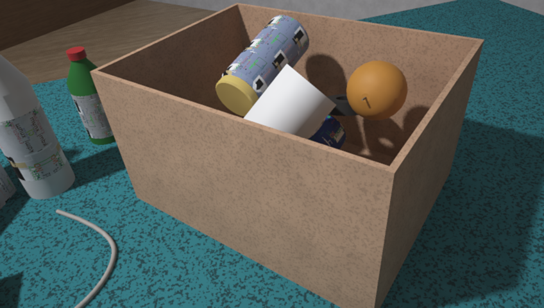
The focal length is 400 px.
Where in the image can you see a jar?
[262, 63]

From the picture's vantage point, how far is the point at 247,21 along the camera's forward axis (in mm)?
698

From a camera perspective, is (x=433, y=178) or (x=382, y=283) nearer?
(x=382, y=283)

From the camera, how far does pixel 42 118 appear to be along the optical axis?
0.606 meters

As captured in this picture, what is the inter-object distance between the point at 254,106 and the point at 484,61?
0.706m

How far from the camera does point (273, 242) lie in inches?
18.65

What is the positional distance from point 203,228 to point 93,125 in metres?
0.333

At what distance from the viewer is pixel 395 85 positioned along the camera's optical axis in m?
0.484

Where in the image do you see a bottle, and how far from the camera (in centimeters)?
[88,97], 70.8 centimeters

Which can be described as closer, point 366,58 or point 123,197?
point 366,58

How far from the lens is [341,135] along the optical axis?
577 mm

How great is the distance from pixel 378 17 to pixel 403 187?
982mm

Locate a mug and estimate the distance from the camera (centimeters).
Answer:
(291,105), 45.2 centimeters

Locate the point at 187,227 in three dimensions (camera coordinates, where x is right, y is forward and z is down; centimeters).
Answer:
(-12.4, 58.2, 10.7)

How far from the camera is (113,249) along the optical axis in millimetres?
550

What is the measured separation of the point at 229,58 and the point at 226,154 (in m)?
0.333

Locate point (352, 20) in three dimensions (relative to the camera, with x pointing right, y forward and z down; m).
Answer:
(0.118, 0.588, -0.196)

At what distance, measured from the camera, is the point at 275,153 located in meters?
0.384

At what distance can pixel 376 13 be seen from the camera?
2.744 metres

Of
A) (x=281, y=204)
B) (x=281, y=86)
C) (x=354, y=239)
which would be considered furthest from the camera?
(x=281, y=86)
